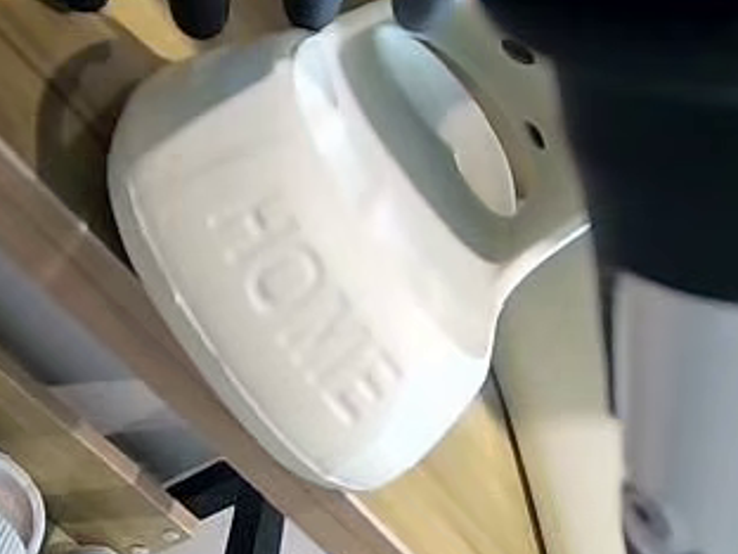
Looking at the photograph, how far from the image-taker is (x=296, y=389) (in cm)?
13.5

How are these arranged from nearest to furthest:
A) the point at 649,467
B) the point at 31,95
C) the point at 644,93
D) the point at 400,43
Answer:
the point at 644,93 < the point at 649,467 < the point at 31,95 < the point at 400,43

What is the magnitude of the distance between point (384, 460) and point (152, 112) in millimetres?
80

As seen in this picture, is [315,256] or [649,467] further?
[315,256]

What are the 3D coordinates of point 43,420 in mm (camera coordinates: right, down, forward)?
(-230, 101, 495)

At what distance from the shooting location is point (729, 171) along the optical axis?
0.064 m

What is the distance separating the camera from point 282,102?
5.37 inches

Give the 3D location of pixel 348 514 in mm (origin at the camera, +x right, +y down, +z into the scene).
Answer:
(-5, 54, 167)

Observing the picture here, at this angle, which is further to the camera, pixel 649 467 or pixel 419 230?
pixel 419 230

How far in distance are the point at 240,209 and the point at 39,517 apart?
0.419 metres

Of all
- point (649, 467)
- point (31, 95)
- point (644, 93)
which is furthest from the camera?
point (31, 95)

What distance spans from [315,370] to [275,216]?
2.9cm

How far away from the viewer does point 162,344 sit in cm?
14.4

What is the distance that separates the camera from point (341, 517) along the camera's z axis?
0.167 m

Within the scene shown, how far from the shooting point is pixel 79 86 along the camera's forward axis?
0.482 feet

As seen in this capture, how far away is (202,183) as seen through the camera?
132 mm

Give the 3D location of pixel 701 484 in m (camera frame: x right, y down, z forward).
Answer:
(0.038, 0.024, 0.091)

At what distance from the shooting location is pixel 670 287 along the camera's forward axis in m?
0.075

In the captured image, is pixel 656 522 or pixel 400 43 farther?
pixel 400 43

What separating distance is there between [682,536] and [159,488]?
49.2 centimetres

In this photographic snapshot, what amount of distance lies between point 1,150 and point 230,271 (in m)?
0.045

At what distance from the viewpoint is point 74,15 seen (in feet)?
0.505

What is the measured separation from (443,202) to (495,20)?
10.4 cm
